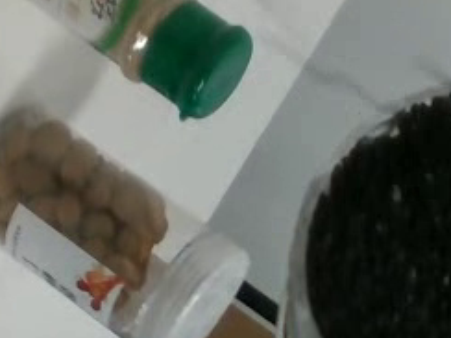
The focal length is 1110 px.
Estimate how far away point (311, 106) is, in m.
1.032
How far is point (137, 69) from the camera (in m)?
0.384
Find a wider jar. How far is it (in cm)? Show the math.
Position in the image: (137, 265)
Edges: (58, 287), (136, 177)
Size in the image = sqrt((136 - 58)**2 + (287 - 177)**2) = 135 px
Actual size ~ 5.9 cm
Distance from the camera = focal length * actual size / size in the image = 1110 * 5.9 / 135 = 48.5 cm
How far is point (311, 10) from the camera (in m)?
0.754
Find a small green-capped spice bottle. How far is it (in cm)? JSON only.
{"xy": [146, 21], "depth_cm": 37.6}
